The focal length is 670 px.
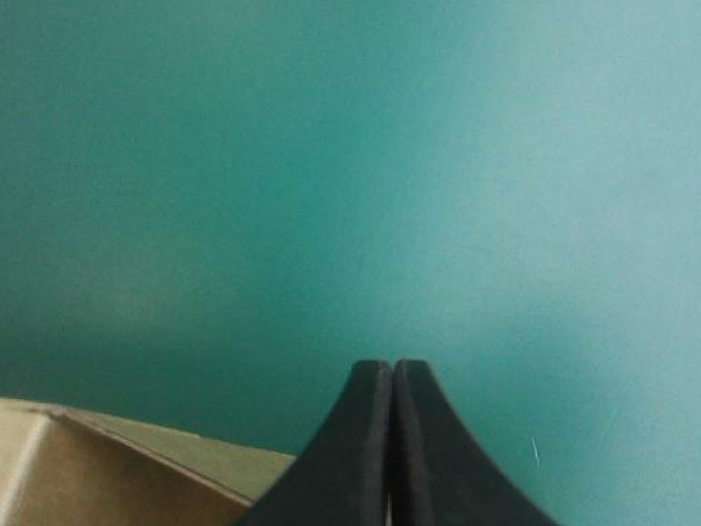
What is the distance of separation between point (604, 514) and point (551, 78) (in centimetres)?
18.1

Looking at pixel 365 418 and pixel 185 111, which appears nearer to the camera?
pixel 365 418

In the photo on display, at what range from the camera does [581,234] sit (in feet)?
0.916

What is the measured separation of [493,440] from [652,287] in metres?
0.090

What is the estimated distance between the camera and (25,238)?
349 millimetres

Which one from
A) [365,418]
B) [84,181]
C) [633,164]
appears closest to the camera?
[365,418]

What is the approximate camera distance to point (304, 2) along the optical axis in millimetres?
322

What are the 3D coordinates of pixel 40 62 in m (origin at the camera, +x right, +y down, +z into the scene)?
(-0.161, -0.105, 0.358)

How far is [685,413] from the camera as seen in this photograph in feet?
0.863

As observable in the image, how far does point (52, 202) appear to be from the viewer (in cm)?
34.7

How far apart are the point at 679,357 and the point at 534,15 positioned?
158 millimetres

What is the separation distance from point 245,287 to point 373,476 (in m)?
0.239

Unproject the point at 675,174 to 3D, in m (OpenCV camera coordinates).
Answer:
(0.134, -0.037, 0.272)

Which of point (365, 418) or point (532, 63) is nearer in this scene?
point (365, 418)

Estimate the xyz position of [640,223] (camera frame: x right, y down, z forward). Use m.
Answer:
(0.119, -0.016, 0.274)

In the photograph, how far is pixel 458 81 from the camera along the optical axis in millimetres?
299

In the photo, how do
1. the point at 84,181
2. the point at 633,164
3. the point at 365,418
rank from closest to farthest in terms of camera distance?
the point at 365,418 → the point at 633,164 → the point at 84,181

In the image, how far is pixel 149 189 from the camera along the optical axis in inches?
13.17

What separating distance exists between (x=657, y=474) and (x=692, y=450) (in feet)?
0.053

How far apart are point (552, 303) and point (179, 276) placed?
0.564 ft

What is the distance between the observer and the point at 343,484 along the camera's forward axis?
81 millimetres

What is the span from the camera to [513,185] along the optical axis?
289 mm
